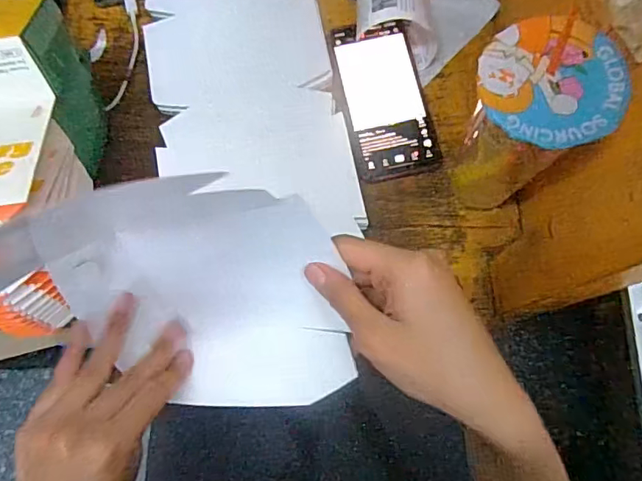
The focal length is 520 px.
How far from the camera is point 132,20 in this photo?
1.794ft

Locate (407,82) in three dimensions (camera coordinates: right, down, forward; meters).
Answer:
(0.085, -0.156, 0.522)

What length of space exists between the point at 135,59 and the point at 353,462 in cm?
44.4

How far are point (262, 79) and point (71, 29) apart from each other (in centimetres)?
21.7

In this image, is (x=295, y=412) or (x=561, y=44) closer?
(x=561, y=44)

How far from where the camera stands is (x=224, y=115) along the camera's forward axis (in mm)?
511

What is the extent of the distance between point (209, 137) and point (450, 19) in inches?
10.60

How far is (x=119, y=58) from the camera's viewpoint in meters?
0.538

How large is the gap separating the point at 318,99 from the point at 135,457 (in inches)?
14.21

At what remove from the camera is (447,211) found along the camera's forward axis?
1.628 ft

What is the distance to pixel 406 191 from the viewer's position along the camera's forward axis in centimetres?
50.2

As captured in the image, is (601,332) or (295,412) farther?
(601,332)

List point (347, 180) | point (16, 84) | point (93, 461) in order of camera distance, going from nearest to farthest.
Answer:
point (93, 461), point (16, 84), point (347, 180)

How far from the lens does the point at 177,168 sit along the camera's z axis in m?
0.487

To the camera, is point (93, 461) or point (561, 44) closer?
point (93, 461)

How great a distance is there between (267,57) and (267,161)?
11.5cm

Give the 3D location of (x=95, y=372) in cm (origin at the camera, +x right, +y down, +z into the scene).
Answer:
(-13.3, 7.8, 30.1)

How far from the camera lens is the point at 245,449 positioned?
15.24 inches

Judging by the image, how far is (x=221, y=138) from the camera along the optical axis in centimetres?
50.3

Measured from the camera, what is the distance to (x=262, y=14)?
0.539 m

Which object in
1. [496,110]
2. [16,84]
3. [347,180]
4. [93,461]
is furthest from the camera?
[347,180]

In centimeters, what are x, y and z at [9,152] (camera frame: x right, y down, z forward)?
(-22.4, -6.3, 36.7)

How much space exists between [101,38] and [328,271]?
407 millimetres
